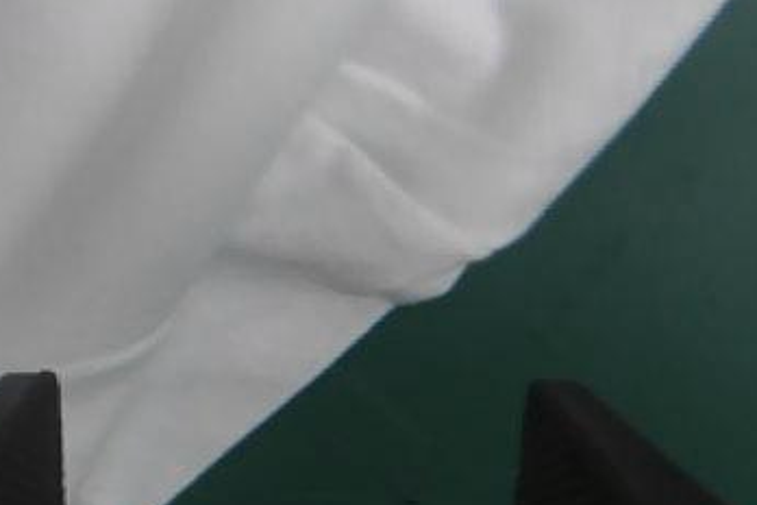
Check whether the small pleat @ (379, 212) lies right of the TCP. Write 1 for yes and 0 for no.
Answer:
1
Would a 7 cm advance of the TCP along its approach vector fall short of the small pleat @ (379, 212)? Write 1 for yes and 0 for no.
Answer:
0
